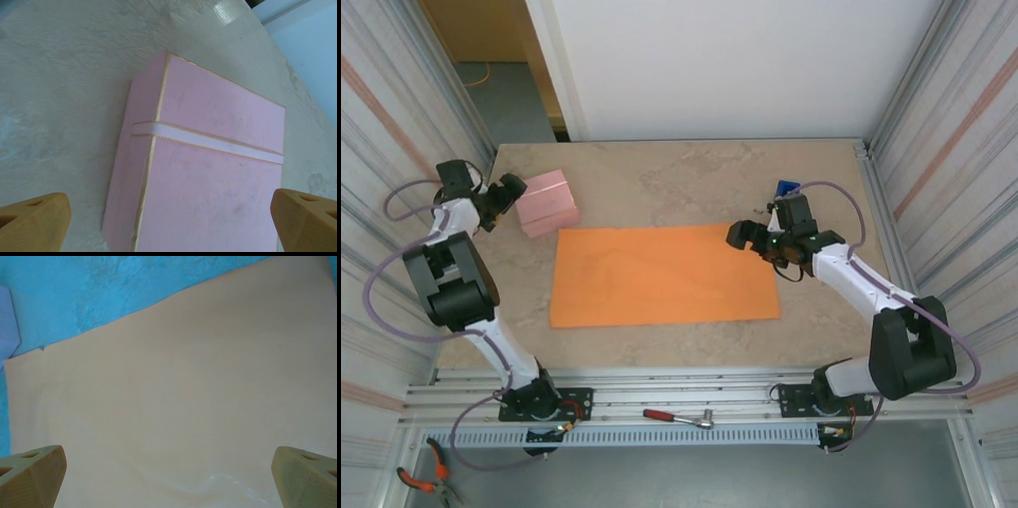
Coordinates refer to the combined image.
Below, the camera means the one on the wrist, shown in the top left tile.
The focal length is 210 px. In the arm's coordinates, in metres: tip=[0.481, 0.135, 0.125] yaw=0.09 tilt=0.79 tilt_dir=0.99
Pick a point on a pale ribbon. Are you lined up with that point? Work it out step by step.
Pale ribbon: pixel (210, 143)
Spot straight below the gripper: (130, 185)
Offset right in the image: about 0.058 m
Offset up in the image: about 0.029 m
Image right, in the arm's axes = (cos(yaw), sin(yaw)) = (cos(0.09), sin(0.09)) = (0.996, 0.090)
Image up, in the arm's axes = (-sin(yaw), cos(yaw)) = (-0.090, 0.996)
Move = offset right * image right + offset up * image up = 0.058 * (0.996, 0.090) + 0.029 * (-0.090, 0.996) = (0.055, 0.034) m
New position = tip + move = (0.481, 0.135) + (0.055, 0.034) = (0.536, 0.169) m
Length of the move = sqrt(0.055^2 + 0.034^2) = 0.065 m
Lined up (within 0.02 m)? 0.065 >= 0.02, so no
